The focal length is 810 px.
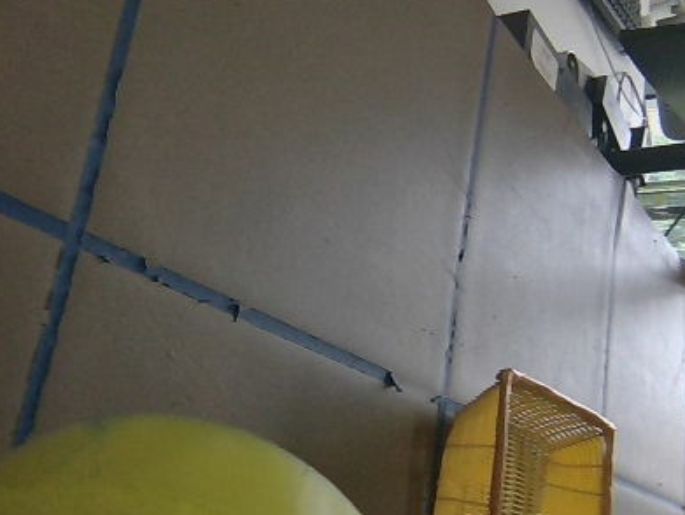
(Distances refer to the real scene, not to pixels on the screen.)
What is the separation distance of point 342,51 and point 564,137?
0.458 meters

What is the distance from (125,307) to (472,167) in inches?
17.18

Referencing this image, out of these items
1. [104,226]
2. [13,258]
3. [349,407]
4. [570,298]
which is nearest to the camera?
[13,258]

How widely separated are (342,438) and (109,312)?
23.2 centimetres

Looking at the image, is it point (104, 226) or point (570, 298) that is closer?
point (104, 226)

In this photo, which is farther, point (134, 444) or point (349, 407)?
point (349, 407)

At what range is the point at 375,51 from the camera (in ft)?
2.155

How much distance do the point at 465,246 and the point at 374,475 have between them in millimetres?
245

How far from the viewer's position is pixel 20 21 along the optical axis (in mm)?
399

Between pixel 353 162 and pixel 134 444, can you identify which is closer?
pixel 134 444

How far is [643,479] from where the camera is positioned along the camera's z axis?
1.174m

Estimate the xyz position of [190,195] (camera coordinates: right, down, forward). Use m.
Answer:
(-0.091, -0.037, 0.488)

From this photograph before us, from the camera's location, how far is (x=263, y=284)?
0.538 meters

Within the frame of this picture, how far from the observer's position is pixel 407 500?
0.669 metres

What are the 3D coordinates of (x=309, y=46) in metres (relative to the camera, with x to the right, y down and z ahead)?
(-0.024, -0.151, 0.586)

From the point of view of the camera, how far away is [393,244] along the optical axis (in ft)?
2.198

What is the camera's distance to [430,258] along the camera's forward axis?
71.7 centimetres

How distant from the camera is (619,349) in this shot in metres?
1.121

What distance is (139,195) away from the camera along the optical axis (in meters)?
0.456

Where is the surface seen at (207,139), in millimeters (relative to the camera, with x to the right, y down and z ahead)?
(-83, -73, 501)

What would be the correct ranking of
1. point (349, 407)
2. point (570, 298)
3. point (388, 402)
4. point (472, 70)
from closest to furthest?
point (349, 407)
point (388, 402)
point (472, 70)
point (570, 298)

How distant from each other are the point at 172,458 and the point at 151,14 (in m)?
0.369

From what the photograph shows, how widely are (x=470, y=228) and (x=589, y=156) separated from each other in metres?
0.354
